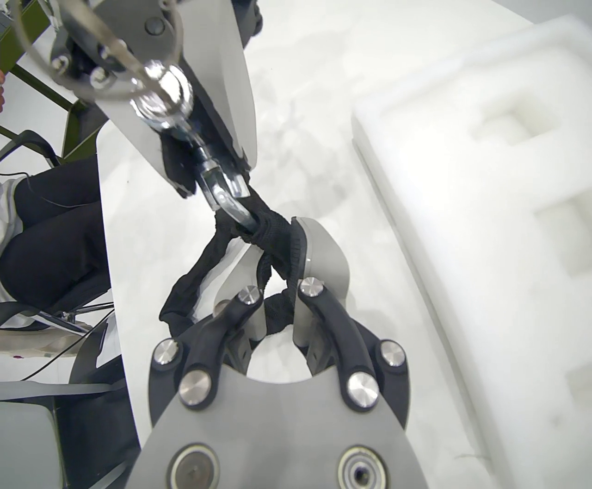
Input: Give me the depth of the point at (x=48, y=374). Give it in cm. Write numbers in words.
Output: eighty-four centimetres
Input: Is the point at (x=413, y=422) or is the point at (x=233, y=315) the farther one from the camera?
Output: the point at (x=413, y=422)
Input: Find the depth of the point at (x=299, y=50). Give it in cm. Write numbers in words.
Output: twenty-nine centimetres
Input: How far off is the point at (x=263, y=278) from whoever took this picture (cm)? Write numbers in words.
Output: eleven centimetres
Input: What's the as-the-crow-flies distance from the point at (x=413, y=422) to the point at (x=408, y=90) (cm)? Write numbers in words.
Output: twenty-six centimetres
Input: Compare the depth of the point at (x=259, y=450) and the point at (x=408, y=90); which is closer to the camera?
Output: the point at (x=259, y=450)
